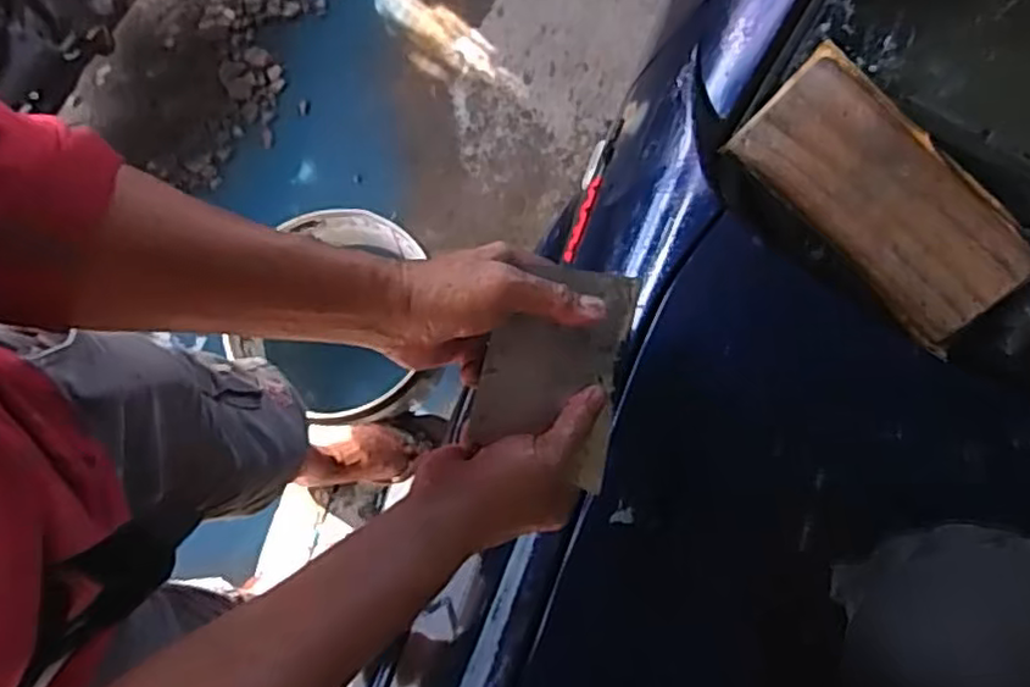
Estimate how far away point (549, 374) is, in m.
0.486
